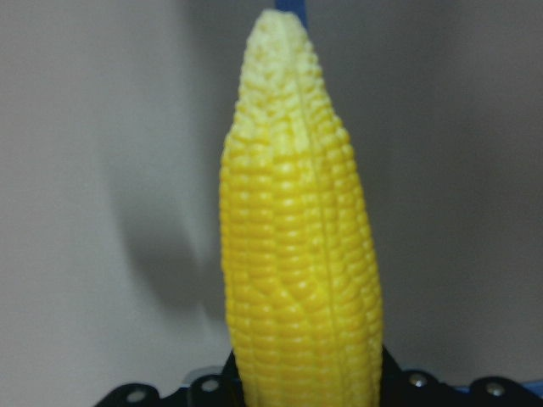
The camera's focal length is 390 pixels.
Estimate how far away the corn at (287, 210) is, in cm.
10.0
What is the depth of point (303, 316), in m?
0.10
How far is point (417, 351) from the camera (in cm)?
15.4
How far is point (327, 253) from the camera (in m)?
0.10
